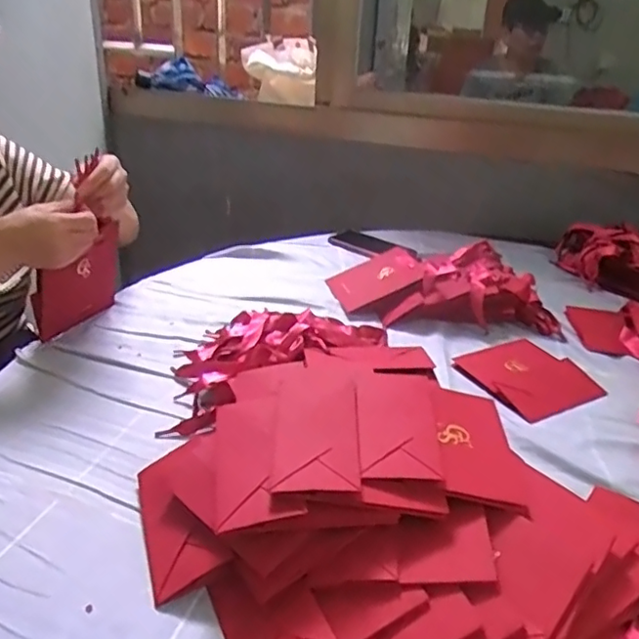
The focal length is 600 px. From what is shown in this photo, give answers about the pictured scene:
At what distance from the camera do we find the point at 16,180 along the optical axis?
102.4 cm

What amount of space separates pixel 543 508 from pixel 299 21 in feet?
6.04

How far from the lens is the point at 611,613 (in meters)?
0.43

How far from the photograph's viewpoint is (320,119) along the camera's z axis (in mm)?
1417

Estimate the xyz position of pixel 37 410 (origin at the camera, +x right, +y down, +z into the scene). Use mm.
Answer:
(-307, 100, 653)

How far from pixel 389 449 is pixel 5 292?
69.4cm

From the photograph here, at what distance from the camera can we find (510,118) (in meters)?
1.32

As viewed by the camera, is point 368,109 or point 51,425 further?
point 368,109

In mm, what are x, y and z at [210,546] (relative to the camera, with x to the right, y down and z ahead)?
(-87, 181, 478)

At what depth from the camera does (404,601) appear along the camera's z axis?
16.89 inches

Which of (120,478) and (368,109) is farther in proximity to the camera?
(368,109)

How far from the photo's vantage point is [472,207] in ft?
4.69

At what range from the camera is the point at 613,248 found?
102.5 cm

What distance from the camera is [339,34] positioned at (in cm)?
130.4

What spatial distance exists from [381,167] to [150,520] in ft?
3.71

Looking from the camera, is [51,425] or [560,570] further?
[51,425]

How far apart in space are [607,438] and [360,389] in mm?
309

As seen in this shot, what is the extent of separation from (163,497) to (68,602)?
0.361ft

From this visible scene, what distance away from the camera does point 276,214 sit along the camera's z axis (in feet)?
5.00

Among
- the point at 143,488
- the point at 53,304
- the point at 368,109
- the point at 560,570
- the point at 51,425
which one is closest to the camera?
the point at 560,570

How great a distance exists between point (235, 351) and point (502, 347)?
14.83 inches

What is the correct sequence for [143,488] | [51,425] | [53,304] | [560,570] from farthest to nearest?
[53,304], [51,425], [143,488], [560,570]

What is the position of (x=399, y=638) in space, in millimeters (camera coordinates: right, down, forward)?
(55, 220, 413)
